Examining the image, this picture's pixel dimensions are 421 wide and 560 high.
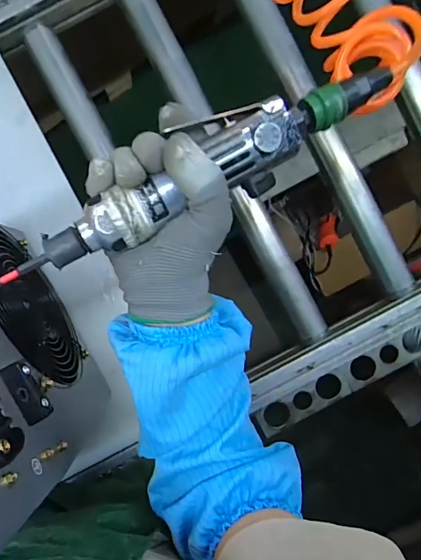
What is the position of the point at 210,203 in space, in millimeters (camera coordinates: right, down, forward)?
(0, -45, 250)

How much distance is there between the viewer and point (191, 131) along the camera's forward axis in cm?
28.1

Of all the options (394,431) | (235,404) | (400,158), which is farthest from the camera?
(394,431)

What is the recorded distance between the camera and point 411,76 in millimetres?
689

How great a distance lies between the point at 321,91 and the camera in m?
0.28

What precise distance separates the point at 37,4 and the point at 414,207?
922mm

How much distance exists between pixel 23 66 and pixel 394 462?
1347 millimetres

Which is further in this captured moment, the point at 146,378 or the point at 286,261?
the point at 286,261

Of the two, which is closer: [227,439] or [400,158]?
[227,439]

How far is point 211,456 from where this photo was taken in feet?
0.94

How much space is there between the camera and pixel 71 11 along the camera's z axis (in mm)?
604

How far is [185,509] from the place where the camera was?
302mm

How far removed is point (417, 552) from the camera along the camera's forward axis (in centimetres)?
117.9

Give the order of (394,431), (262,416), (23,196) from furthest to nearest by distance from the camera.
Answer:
1. (394,431)
2. (262,416)
3. (23,196)

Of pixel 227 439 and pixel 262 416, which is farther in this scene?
pixel 262 416

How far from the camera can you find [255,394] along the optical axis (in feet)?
1.98

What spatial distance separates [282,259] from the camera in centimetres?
62.0

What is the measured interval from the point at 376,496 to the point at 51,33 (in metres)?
1.43

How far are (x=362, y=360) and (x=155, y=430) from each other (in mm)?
442

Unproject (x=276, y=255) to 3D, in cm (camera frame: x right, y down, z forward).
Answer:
(9.7, -3.5, 62.0)

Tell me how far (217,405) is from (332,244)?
82.8 centimetres

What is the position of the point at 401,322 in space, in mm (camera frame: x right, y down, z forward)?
(278, 63, 619)

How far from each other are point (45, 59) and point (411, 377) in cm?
110.4
